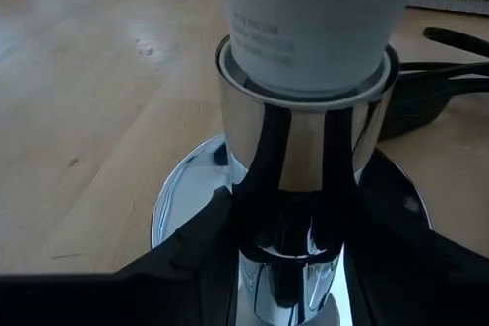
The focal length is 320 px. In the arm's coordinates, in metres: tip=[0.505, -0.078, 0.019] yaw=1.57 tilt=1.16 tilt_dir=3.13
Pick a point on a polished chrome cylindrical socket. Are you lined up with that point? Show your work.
Polished chrome cylindrical socket: pixel (303, 198)
Spot straight below the gripper: (289, 241)
Error right in the picture ~ 0.000 m
Error up in the picture ~ -0.016 m (measured in the arm's xy plane; from this camera angle, the point appears above the landing spot)
Picture right, in the arm's axes = (cos(yaw), sin(yaw)) = (cos(1.57), sin(1.57)) = (0.001, 1.000)
Picture up, in the arm's axes = (-sin(yaw), cos(yaw)) = (-1.000, 0.001)
Move = error right * picture right + error up * picture up = 0.000 * (0.001, 1.000) + (-0.016) * (-1.000, 0.001) = (0.016, 0.000) m
New position = tip + move = (0.505, -0.078) + (0.016, 0.000) = (0.521, -0.078) m
Distance to move = sqrt(0.016**2 + 0.000**2) = 0.016 m
Lined up (within 0.02 m)? 0.016 < 0.02, so yes
